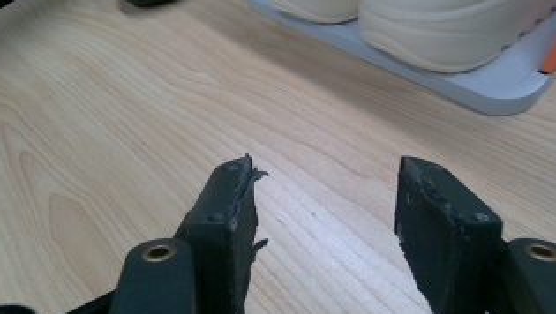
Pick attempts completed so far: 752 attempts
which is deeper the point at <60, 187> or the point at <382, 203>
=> The point at <60, 187> is the farther one.
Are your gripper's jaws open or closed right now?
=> open
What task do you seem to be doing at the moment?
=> unclear, maybe handling items on the table
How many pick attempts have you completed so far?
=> 752 attempts
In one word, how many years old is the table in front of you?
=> unknown
